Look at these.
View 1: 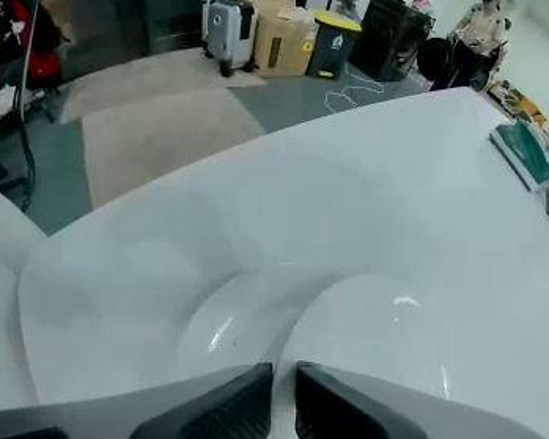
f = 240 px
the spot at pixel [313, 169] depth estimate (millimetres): 231
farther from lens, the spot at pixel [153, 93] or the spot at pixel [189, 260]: spot at pixel [153, 93]
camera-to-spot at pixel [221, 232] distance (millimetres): 177
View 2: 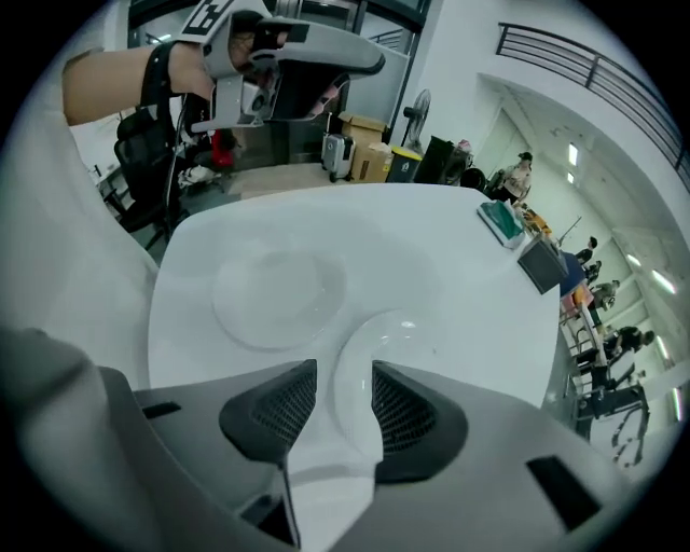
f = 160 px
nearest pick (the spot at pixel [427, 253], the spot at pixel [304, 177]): spot at pixel [427, 253]
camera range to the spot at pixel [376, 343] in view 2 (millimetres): 165
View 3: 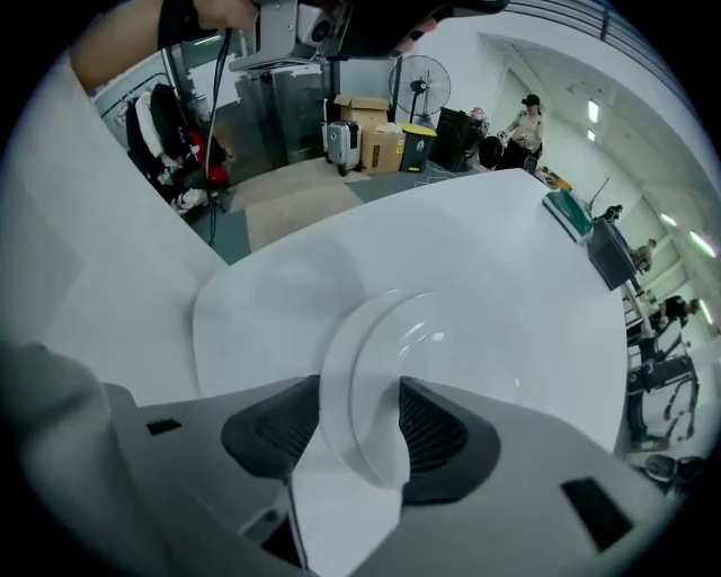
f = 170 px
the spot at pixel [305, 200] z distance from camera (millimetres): 1355
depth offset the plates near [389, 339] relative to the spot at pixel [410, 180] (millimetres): -1509
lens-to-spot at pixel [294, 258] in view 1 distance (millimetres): 175
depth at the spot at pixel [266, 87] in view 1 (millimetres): 1671
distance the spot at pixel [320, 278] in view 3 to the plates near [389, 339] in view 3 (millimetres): 80
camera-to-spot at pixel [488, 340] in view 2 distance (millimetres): 188
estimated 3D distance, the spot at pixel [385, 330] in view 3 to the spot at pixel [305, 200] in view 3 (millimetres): 1573
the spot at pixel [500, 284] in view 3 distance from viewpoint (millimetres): 161
